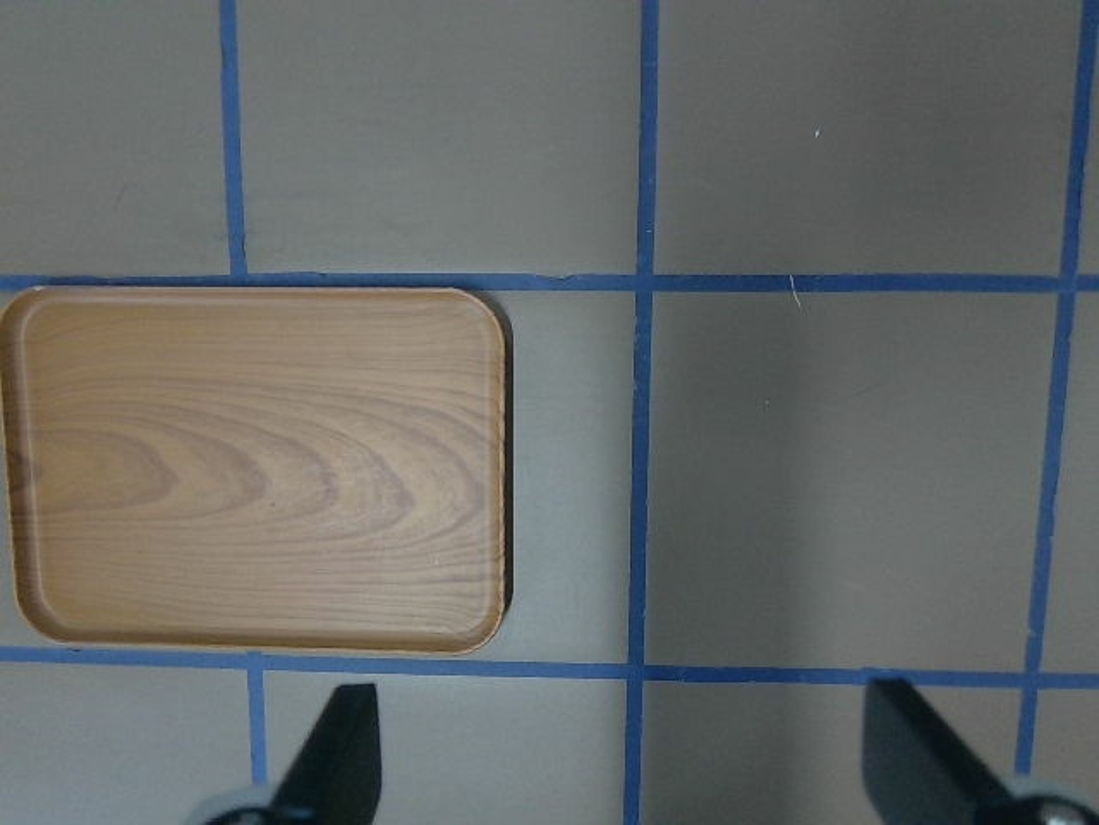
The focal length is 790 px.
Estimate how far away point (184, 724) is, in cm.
51.7
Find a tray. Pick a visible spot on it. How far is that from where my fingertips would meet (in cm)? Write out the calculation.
Where the fingertips would meet: pixel (615, 700), depth ≈ 16.0 cm
Tray: pixel (249, 468), depth ≈ 49.1 cm
Forward = object depth - fingertip depth = 49.1 - 16.0 = 33.1 cm
Right of the fingertips ≈ -20.2 cm
Down from the fingertips ≈ -2.3 cm
Total distance = √(forward² + right² + down²) = √(33.1² + (-20.2)² + (-2.3)²) = 38.8 cm
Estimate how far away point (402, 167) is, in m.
0.466
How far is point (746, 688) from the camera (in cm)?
49.7
